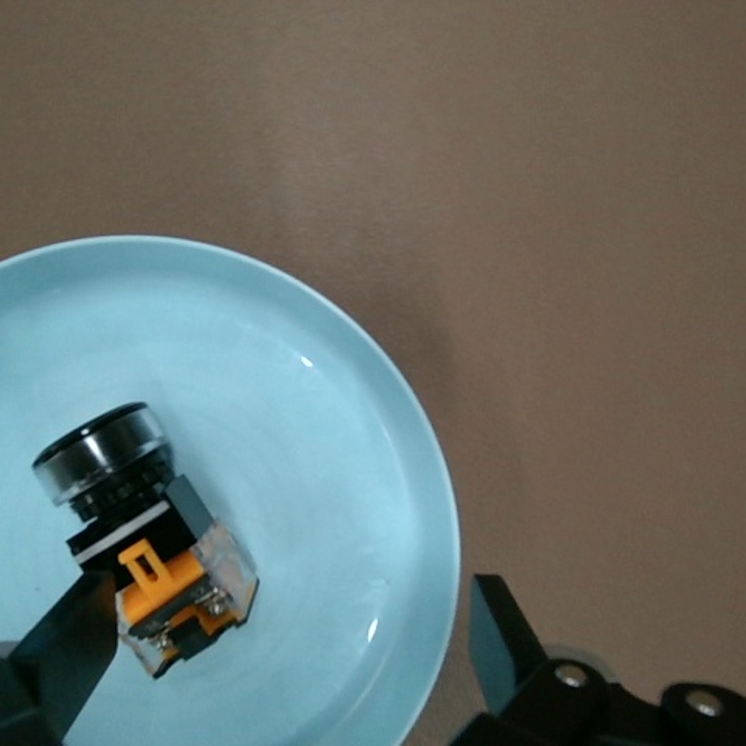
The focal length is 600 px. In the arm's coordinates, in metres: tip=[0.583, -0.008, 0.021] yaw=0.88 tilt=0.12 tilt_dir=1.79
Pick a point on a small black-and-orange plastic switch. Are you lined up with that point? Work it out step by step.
Small black-and-orange plastic switch: pixel (148, 544)
Where the gripper would land: (293, 579)
Error right in the image ≈ -0.038 m
Error up in the image ≈ 0.021 m
Image right, in the arm's axes = (cos(yaw), sin(yaw)) = (cos(0.88), sin(0.88)) = (0.637, 0.771)
Image up, in the arm's axes = (-sin(yaw), cos(yaw)) = (-0.771, 0.637)
Move = error right · image right + error up · image up = -0.038 · (0.637, 0.771) + 0.021 · (-0.771, 0.637) = (-0.040, -0.016) m
New position = tip + move = (0.583, -0.008) + (-0.040, -0.016) = (0.543, -0.024) m
Distance to move = √((-0.040)² + (-0.016)²) = 0.043 m
Lined up (within 0.02 m)? 0.043 ≥ 0.02, so no
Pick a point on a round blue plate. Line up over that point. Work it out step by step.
Round blue plate: pixel (342, 404)
Where the gripper would land: (293, 579)
Error right in the image ≈ 0.016 m
Error up in the image ≈ 0.055 m
Image right, in the arm's axes = (cos(yaw), sin(yaw)) = (cos(0.88), sin(0.88)) = (0.637, 0.771)
Image up, in the arm's axes = (-sin(yaw), cos(yaw)) = (-0.771, 0.637)
Move = error right · image right + error up · image up = 0.016 · (0.637, 0.771) + 0.055 · (-0.771, 0.637) = (-0.032, 0.047) m
New position = tip + move = (0.583, -0.008) + (-0.032, 0.047) = (0.551, 0.039) m
Distance to move = √((-0.032)² + 0.047²) = 0.057 m
Lined up already (within 0.02 m)? 0.057 ≥ 0.02, so no
